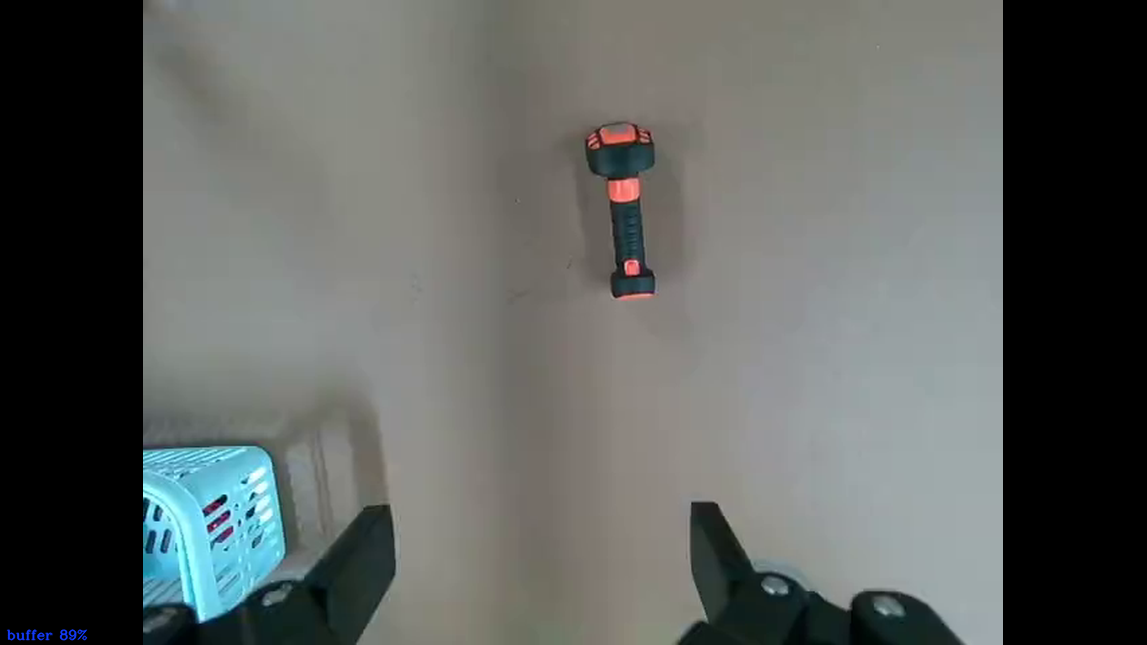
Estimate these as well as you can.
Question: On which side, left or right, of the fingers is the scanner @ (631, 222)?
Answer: Right.

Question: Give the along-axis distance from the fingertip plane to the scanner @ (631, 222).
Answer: Approximately 15.8 in.

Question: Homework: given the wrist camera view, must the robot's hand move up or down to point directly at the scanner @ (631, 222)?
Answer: Up.

